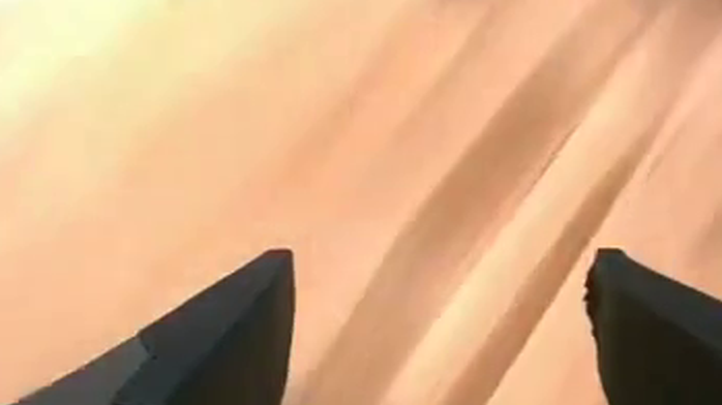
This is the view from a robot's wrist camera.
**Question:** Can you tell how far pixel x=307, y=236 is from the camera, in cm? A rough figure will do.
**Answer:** 35 cm.

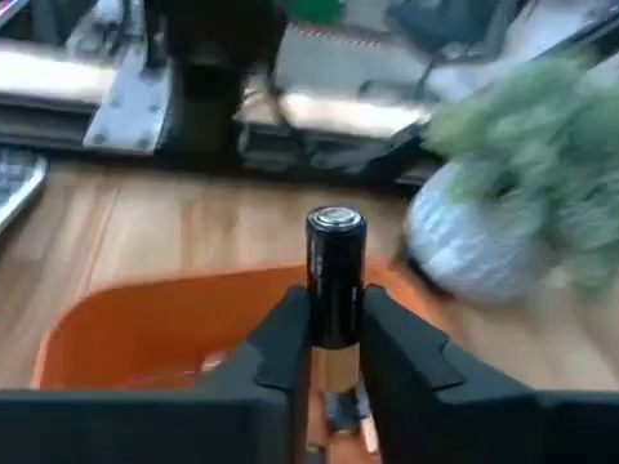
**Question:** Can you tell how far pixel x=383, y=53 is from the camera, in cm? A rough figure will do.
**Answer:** 313 cm.

